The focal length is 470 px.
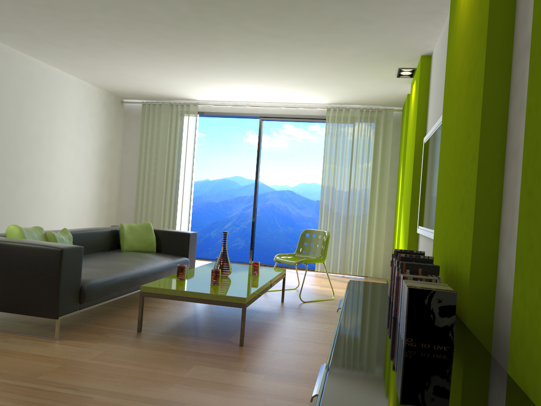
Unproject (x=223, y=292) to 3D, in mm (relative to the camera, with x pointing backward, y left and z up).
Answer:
(-3429, 346, -655)

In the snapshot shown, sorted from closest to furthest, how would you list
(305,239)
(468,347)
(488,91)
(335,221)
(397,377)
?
(397,377) < (468,347) < (488,91) < (305,239) < (335,221)

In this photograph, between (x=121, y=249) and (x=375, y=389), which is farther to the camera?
(x=121, y=249)

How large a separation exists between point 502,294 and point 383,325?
18.6 inches

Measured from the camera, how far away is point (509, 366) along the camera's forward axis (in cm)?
134

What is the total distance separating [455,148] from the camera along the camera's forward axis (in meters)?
2.44

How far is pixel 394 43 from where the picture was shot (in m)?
4.47

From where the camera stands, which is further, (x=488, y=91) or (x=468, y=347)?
(x=488, y=91)

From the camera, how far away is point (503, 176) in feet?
6.21

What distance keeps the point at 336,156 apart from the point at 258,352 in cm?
458

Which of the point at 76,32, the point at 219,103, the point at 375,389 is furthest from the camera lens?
the point at 219,103

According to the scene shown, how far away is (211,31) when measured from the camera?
4.51 meters

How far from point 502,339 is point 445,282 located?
2.36 ft

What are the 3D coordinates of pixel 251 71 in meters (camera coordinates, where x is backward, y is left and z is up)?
(-5.77, 0.23, 1.62)

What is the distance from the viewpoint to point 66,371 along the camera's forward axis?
8.60ft

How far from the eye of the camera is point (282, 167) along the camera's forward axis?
45.3ft

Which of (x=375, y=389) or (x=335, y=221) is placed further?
(x=335, y=221)

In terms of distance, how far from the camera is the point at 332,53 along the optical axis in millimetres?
4905

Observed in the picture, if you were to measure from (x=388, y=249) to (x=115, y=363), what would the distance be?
5.19m

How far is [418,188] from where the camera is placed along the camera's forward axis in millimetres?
4743

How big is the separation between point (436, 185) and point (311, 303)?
2.02 meters

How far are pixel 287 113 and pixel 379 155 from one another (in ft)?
5.28

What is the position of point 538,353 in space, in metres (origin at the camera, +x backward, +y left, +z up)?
(-1.13, -0.65, -0.36)
